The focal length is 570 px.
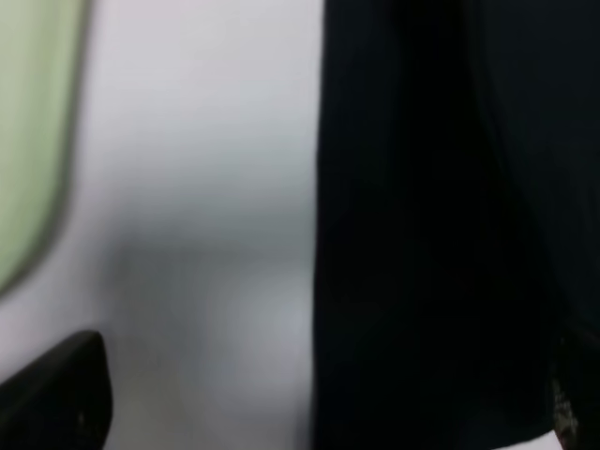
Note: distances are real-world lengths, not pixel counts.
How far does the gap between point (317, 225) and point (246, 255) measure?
0.021 metres

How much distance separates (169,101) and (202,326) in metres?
0.052

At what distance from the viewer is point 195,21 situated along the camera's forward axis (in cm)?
11.9

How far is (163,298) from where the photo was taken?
0.416ft

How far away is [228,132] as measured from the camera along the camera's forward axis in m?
0.128

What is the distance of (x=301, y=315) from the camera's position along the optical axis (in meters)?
0.149

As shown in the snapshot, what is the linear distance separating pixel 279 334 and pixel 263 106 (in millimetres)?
57

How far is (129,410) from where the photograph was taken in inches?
5.02

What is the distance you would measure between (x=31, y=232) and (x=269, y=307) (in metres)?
0.059

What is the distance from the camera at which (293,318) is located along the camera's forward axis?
14.8 centimetres

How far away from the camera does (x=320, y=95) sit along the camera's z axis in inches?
5.50

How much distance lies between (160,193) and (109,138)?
16mm

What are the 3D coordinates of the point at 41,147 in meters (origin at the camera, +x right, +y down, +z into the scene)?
(-0.047, -0.013, 0.105)

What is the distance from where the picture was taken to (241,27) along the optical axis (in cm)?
12.5

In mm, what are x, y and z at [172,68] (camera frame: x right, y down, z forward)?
(-26, -32, 119)

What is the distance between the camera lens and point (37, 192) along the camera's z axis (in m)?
0.107

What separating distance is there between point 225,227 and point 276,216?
1.4 centimetres

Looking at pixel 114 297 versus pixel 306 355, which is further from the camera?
pixel 306 355

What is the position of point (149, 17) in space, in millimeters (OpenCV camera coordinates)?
(-30, -41, 114)
